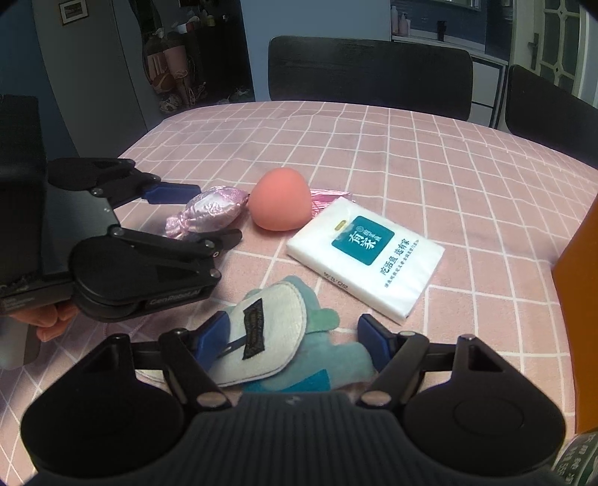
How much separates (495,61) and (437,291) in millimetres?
1956

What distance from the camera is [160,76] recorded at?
6.780ft

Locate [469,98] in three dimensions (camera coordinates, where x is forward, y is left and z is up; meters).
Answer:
(0.403, -0.337, 0.300)

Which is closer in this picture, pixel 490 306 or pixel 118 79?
pixel 490 306

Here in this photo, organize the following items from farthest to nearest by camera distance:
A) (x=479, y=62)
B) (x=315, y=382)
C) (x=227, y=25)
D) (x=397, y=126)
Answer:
(x=227, y=25) > (x=479, y=62) > (x=397, y=126) > (x=315, y=382)

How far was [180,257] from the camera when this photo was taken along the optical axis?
159mm

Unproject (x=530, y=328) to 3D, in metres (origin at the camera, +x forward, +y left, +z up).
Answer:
(0.148, -0.174, -0.055)

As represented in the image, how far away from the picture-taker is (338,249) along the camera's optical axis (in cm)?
19.5

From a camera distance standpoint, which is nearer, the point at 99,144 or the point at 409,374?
the point at 409,374

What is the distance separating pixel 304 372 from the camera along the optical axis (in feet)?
0.372

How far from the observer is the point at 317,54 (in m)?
0.452

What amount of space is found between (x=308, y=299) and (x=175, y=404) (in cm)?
9.4

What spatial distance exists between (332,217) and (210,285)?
10.9 cm

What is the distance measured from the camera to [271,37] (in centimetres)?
140.7

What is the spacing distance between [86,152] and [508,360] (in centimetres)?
250.7

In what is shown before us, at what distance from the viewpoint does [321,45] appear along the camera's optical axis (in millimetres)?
442

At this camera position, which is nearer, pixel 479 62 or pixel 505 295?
pixel 505 295

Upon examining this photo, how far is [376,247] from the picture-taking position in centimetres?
19.2

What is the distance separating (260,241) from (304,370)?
13.6 centimetres

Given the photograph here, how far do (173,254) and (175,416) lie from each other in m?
0.122

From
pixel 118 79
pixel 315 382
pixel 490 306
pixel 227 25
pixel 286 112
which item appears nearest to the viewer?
pixel 315 382

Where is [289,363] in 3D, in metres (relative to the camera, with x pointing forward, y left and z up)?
(0.116, 0.003, -0.048)

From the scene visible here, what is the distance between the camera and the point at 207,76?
94.07 inches
